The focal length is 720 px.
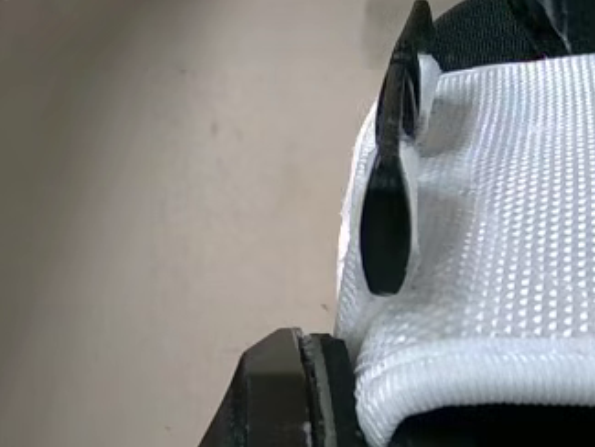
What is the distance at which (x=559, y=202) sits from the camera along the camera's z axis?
0.081 metres

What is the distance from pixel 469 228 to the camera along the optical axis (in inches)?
3.11

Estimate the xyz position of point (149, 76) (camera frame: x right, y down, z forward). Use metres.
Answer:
(-0.036, -0.036, 0.177)

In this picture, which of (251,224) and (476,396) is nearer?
(476,396)

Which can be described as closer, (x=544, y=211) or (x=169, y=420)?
(x=544, y=211)

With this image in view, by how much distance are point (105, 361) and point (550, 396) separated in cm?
7.8

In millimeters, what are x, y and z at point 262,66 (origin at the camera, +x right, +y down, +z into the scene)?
(-9, -38, 176)

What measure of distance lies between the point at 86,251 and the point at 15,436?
38 mm

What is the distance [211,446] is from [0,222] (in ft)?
0.335

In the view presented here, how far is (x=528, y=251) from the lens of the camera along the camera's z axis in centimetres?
7.3

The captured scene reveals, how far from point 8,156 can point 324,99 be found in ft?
0.240

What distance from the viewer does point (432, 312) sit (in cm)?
6.9

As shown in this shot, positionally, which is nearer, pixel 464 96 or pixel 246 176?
pixel 464 96

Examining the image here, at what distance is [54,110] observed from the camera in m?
0.171

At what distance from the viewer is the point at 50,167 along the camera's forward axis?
0.158 meters

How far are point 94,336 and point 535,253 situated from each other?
0.257 ft

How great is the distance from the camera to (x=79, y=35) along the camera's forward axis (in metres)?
0.190

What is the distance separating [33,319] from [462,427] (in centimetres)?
8.8

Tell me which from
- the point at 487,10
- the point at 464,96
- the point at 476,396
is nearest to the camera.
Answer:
the point at 476,396

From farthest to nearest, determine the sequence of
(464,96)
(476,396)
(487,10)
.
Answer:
1. (487,10)
2. (464,96)
3. (476,396)

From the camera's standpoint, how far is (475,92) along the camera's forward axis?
10.7cm

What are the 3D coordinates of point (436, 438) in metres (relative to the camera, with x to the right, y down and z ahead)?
(0.012, 0.019, 0.061)

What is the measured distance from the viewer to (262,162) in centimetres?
15.4
